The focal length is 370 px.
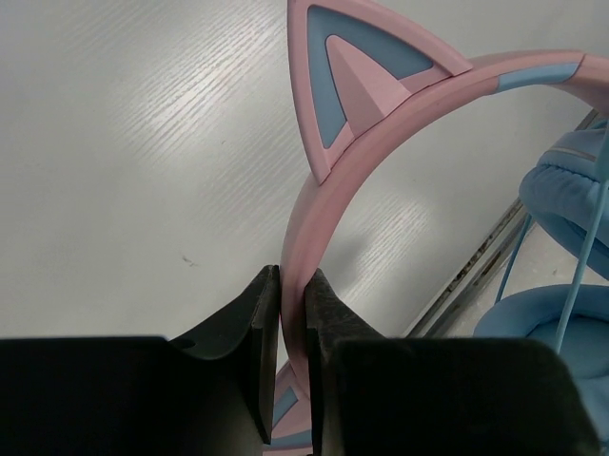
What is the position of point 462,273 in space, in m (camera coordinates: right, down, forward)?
(0.153, 0.039, 0.364)

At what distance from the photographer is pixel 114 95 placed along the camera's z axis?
27.8 centimetres

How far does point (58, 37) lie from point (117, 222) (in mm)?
140

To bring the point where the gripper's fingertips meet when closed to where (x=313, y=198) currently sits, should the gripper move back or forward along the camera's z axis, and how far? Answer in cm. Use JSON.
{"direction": "back", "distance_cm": 3.5}

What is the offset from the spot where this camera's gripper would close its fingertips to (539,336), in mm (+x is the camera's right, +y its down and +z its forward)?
(114, 32, 23)

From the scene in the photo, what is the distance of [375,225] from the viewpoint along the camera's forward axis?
1.106ft

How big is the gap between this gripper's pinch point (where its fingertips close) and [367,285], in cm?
20.0

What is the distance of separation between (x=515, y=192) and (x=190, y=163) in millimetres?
316

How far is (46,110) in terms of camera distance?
0.27 metres

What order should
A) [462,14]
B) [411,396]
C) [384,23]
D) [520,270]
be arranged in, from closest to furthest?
[411,396]
[384,23]
[462,14]
[520,270]

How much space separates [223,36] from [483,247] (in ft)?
1.01

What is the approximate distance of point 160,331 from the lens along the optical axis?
0.29 metres

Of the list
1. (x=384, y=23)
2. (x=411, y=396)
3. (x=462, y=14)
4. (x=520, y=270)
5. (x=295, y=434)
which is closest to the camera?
(x=411, y=396)

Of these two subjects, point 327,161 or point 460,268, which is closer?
point 327,161

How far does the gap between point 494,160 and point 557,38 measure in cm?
15.1

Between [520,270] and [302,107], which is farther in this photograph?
[520,270]

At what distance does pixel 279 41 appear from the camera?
1.013ft

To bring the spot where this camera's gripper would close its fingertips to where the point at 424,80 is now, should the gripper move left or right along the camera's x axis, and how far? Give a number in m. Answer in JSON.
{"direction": "right", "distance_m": 0.038}

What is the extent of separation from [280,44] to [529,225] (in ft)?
0.96

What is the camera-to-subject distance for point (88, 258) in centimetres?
27.7

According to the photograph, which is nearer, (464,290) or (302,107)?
(302,107)

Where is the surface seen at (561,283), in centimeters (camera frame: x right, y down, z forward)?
(27.2, 5.4, 39.3)

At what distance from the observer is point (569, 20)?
387mm

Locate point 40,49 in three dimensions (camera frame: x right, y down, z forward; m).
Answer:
(-0.192, -0.132, 0.264)

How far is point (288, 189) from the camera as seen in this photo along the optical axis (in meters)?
0.32

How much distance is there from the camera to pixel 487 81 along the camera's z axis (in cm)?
10.1

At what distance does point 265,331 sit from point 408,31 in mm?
87
